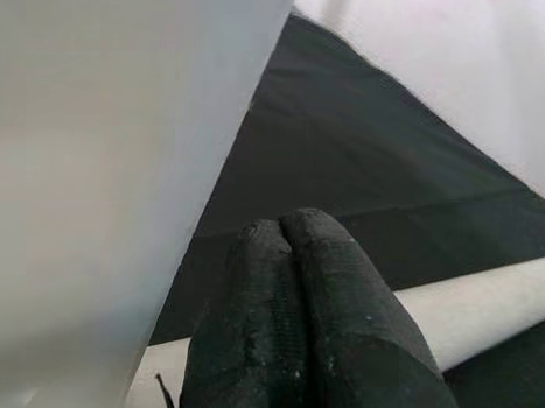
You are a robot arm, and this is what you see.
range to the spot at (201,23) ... 0.06 m
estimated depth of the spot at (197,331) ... 0.07 m
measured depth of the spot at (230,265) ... 0.08 m
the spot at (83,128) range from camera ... 0.07 m
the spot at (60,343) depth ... 0.08 m
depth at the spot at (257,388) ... 0.06 m
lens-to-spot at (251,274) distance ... 0.07 m
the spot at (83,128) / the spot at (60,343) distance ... 0.04 m
